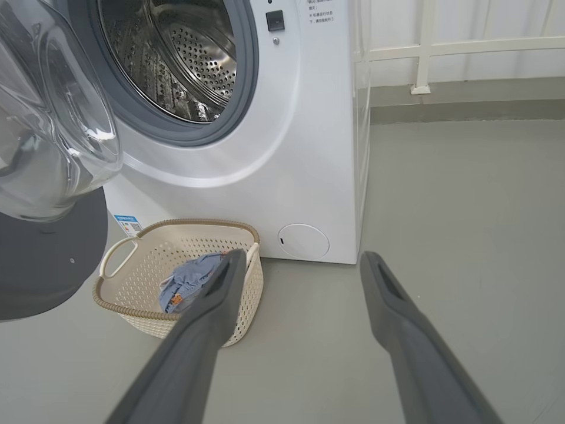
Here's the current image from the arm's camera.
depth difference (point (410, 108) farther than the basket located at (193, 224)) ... 41 centimetres
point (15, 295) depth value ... 27 centimetres
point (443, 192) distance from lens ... 74 centimetres
